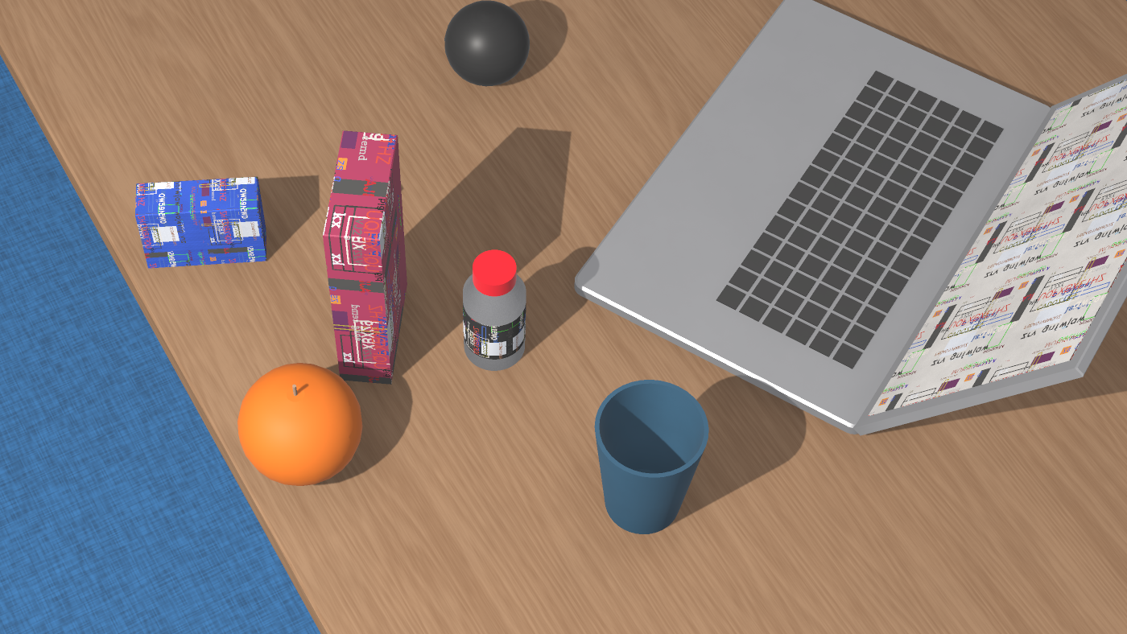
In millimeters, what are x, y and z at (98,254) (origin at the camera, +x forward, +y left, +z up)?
(2546, 604, 81)

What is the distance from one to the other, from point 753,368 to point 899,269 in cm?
14.3

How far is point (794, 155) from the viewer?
4.939ft

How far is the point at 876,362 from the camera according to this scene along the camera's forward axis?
4.594 ft

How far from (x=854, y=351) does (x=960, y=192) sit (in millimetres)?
175

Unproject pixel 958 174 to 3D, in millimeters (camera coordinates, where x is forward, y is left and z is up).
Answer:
(1499, -302, 109)

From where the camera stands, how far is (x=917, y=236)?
146.5cm

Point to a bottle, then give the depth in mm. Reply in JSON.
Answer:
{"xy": [494, 312], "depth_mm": 1344}

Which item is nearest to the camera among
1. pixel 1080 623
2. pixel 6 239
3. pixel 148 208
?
pixel 1080 623

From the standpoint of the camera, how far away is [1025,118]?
60.37 inches

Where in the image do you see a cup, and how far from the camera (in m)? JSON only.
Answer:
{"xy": [648, 444], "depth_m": 1.333}

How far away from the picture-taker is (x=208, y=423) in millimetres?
1380

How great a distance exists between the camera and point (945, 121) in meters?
1.530

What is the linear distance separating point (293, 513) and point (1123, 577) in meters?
0.563

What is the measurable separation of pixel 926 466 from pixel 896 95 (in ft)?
1.079

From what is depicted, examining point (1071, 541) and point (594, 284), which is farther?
point (594, 284)

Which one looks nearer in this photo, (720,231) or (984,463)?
(984,463)

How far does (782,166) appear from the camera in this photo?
59.01 inches

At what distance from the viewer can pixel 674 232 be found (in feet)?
4.792
